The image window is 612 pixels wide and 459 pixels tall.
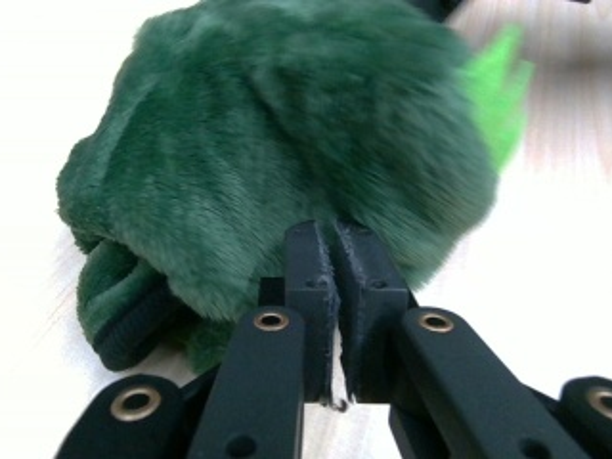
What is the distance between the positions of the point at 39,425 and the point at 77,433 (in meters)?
0.097

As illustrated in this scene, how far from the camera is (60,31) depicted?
23.4 centimetres

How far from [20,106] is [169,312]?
0.506ft

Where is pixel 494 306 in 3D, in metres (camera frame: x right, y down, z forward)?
(0.071, 0.029, 0.158)

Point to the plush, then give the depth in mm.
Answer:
(287, 152), 114 mm

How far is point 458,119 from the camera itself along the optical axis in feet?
0.330

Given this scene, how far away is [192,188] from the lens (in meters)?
0.109

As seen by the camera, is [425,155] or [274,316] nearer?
[274,316]

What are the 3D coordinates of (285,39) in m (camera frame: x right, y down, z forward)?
(-0.006, -0.052, 0.112)

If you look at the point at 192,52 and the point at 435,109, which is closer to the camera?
the point at 435,109

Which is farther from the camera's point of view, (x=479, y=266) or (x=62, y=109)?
(x=62, y=109)

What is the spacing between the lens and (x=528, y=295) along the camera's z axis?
16.2cm

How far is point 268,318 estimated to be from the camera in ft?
0.236

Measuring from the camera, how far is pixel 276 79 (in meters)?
0.110

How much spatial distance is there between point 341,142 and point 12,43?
225mm

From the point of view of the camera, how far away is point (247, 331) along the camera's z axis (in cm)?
6.8

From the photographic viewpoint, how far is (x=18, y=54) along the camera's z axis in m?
0.220

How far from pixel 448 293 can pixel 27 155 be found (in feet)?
0.623
